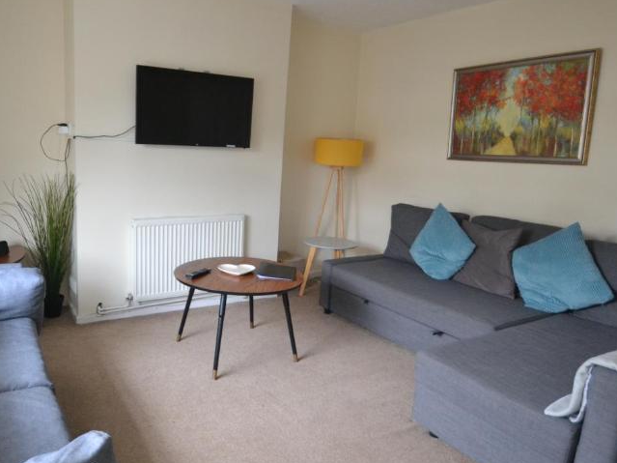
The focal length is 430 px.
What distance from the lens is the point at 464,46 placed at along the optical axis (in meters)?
3.82

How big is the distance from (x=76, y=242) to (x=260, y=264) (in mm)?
1407

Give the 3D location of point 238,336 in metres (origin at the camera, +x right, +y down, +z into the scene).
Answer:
(-0.53, 0.76, 3.20)

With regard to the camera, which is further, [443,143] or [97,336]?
[443,143]

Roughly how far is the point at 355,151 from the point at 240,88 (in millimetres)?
1300

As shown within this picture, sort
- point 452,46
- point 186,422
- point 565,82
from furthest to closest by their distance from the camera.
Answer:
point 452,46
point 565,82
point 186,422

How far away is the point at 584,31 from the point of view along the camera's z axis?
3.18m

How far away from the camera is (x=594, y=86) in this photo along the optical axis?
3162mm

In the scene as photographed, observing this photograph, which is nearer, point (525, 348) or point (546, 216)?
point (525, 348)

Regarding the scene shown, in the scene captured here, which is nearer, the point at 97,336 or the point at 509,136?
the point at 97,336

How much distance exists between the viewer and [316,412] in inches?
96.5

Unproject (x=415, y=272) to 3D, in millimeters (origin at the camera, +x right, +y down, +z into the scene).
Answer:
(820, 304, 3665)

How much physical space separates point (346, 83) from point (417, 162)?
46.4 inches

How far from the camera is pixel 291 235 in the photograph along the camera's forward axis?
4687mm

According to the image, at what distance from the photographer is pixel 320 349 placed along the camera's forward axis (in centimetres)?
315

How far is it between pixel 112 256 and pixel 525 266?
2919 millimetres

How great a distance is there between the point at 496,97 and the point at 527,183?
723 millimetres

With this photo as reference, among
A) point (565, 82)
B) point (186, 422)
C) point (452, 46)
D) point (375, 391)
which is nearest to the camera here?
point (186, 422)

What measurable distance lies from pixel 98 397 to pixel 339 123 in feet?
11.5

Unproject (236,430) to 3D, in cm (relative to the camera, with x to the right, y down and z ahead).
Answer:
(-38, 98, 222)

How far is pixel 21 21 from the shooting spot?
2.86 metres

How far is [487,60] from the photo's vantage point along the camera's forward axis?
3.70m

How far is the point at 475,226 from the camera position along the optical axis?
139 inches
